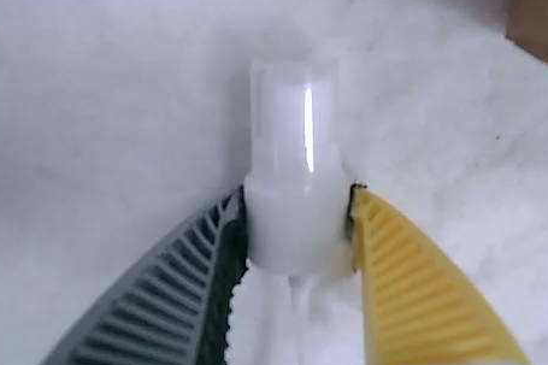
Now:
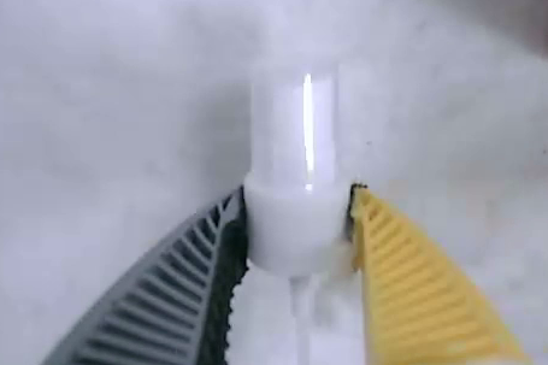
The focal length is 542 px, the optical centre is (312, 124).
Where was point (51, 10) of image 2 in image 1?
out of view
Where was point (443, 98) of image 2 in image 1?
[378, 79]
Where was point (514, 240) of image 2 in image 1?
[462, 236]
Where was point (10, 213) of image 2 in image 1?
out of view
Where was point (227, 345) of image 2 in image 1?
on the gripper
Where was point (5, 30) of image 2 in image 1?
out of view
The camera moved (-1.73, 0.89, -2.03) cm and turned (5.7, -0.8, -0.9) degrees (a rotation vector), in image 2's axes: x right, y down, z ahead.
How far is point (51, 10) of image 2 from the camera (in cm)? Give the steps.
Same point in image 1: out of view, so can't triangulate
Depth ~ 13.5 cm
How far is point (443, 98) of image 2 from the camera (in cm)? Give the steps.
Same point in image 1: (378, 79)
Lens distortion: small
Without the rotation = (378, 79) rotated by (-5.7, 0.8, 0.9) degrees = (386, 134)
Parallax in x = 386 - 443 = -57 px
Pixels from centre = 386 - 312 = 74 px
Depth = (focal length * move right - pixels from centre * move ahead) / parallax = (542 * (-1.73) - 74 * (-2.03)) / (-57) = (-937.66 - (-150.22)) / (-57) = -787.44 / (-57) = 13.8 cm
